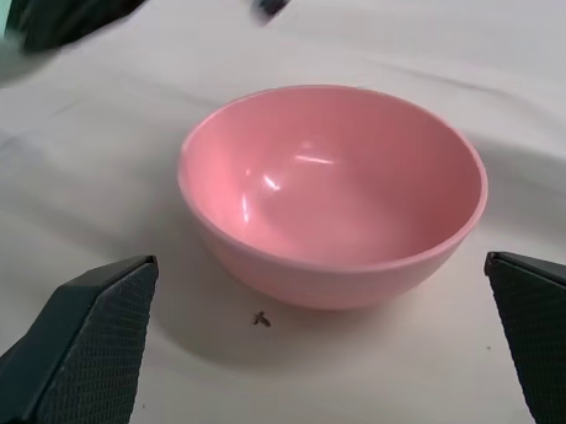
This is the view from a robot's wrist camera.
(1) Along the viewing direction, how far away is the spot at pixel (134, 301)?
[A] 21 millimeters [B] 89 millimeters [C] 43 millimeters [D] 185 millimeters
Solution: [B] 89 millimeters
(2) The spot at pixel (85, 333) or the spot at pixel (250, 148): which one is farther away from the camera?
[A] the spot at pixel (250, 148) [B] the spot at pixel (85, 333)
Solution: [A] the spot at pixel (250, 148)
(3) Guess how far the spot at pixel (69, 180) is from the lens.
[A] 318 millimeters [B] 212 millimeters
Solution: [A] 318 millimeters
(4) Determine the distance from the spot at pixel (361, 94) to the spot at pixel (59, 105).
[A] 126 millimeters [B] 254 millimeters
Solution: [B] 254 millimeters
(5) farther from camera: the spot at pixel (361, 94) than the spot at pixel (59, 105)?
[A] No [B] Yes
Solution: [A] No
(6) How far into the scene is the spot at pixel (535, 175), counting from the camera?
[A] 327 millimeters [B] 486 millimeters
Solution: [A] 327 millimeters
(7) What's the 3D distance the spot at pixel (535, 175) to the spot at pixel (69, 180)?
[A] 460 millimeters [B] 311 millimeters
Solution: [B] 311 millimeters
